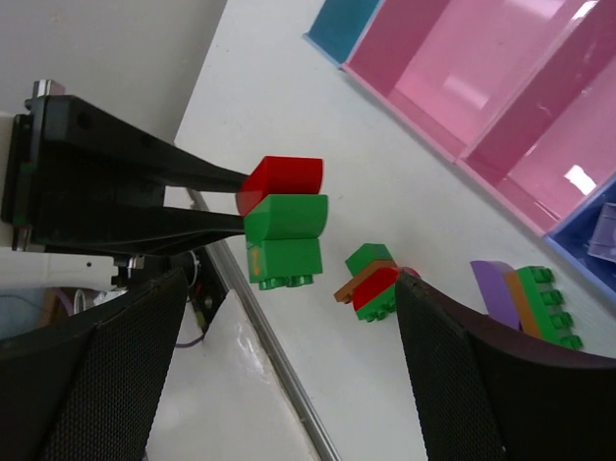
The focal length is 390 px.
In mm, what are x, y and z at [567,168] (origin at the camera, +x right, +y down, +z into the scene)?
(185, -45, 273)

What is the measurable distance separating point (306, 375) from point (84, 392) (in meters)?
0.411

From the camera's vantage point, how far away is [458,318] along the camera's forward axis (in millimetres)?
95

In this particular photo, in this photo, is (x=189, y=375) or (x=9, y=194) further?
(x=189, y=375)

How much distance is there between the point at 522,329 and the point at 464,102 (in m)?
0.192

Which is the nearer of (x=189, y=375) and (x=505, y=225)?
(x=505, y=225)

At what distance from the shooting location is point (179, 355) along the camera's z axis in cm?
71.0

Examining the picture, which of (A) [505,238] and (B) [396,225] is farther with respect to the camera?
(B) [396,225]

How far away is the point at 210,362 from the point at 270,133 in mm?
375

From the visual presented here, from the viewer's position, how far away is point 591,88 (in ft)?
0.869

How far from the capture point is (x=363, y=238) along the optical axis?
411 mm

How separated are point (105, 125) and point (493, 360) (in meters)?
0.186

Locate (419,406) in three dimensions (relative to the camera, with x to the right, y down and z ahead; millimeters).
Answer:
(34, 54, 117)

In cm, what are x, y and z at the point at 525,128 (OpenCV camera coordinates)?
(15.1, -7.2, 26.7)

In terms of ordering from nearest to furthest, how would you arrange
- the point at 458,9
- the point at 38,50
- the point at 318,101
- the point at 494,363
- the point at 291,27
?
the point at 494,363
the point at 458,9
the point at 318,101
the point at 291,27
the point at 38,50

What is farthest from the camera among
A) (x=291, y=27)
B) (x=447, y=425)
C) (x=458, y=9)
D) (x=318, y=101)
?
(x=291, y=27)

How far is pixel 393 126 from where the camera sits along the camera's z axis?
39.1 centimetres

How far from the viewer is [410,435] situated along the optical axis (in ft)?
1.165

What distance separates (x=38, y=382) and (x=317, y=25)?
0.398 metres

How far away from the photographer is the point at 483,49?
322 mm

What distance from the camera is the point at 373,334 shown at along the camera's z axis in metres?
0.394

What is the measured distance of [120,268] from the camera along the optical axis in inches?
21.31

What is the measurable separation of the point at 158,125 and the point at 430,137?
68.9 centimetres
